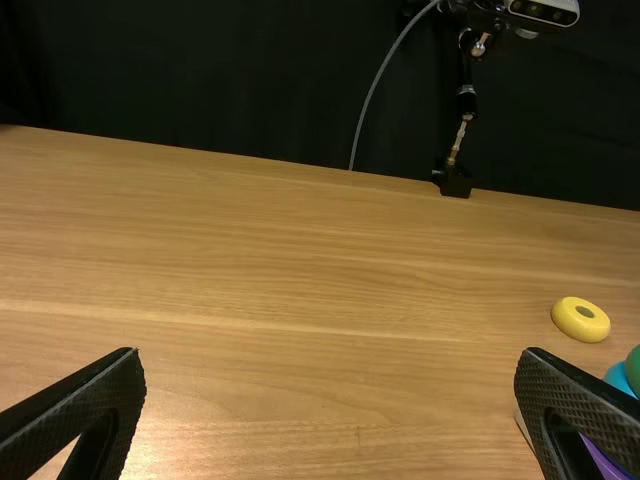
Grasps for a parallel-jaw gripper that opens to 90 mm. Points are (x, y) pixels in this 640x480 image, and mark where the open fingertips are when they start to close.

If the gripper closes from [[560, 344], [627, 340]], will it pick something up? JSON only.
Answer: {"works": false, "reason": "slips"}

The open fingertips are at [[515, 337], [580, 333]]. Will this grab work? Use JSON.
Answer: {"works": false, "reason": "finger_hits_object"}

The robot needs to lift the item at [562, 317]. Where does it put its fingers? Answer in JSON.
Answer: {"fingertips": [[541, 303], [616, 347]]}

